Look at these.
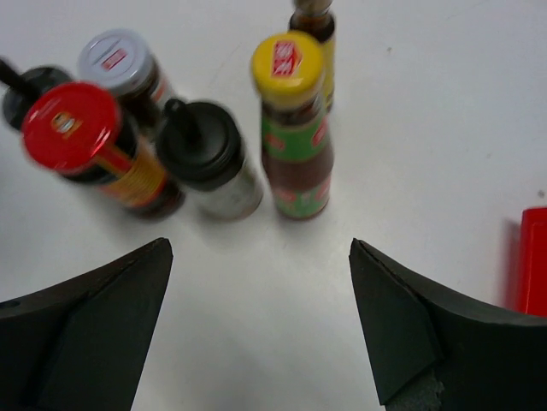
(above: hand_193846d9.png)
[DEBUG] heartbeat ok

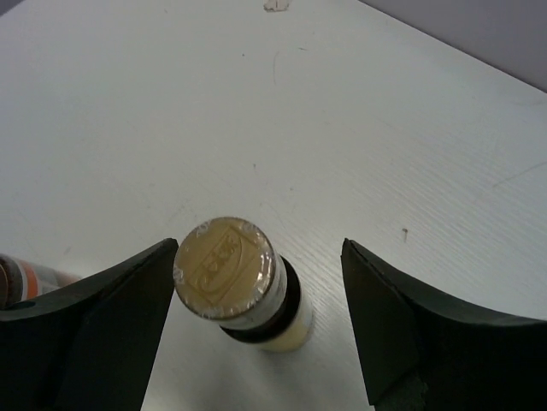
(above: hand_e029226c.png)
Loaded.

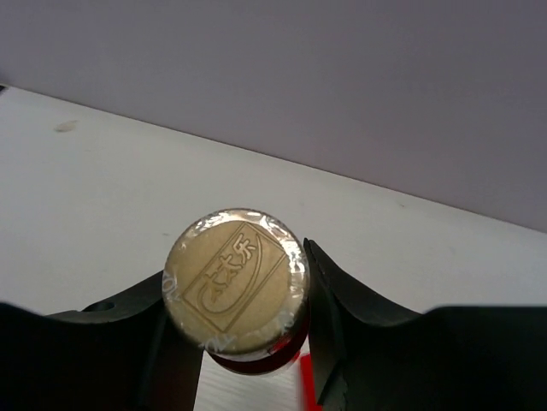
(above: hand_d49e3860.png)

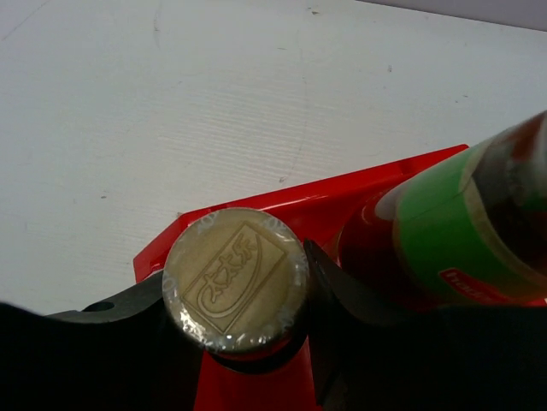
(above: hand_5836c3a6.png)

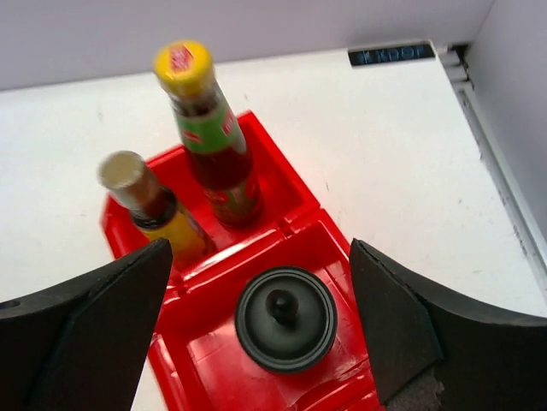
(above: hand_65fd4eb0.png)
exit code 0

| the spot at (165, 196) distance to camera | 23.5cm |
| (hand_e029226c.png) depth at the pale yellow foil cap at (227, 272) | 8.6cm |
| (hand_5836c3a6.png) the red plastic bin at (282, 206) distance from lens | 15.1cm |
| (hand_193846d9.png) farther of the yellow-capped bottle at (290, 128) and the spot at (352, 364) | the spot at (352, 364) |
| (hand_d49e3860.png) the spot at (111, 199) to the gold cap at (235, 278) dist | 41.1cm |
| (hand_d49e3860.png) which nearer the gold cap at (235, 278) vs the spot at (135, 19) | the gold cap at (235, 278) |
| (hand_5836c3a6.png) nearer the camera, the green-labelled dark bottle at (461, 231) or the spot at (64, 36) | the green-labelled dark bottle at (461, 231) |
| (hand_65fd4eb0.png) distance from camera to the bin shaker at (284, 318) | 17.0cm |
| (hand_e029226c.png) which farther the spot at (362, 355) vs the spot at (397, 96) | the spot at (397, 96) |
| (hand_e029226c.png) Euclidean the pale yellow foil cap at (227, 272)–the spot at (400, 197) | 19.5cm |
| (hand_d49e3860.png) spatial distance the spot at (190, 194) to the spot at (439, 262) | 32.4cm |
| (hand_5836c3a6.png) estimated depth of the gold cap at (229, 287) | 8.0cm |
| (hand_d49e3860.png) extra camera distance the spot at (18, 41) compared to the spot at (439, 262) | 8.4cm |
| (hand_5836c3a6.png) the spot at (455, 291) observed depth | 8.8cm |
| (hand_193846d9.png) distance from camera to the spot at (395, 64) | 35.5cm |
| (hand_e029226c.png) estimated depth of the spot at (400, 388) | 8.3cm |
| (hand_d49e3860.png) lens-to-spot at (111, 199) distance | 43.6cm |
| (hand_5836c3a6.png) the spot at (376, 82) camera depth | 26.5cm |
